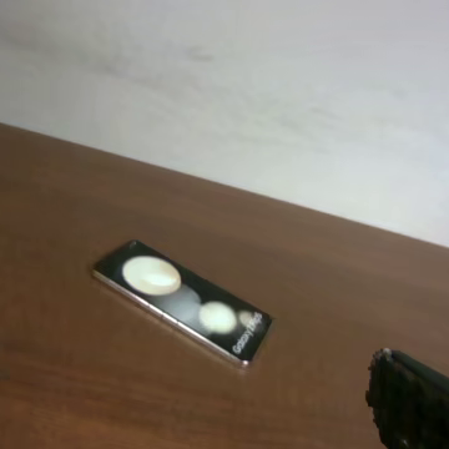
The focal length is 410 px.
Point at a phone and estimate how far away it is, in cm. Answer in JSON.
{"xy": [227, 323], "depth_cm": 35.7}
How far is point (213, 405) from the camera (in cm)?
29.0
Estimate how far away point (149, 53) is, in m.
0.541
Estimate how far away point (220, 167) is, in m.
0.614
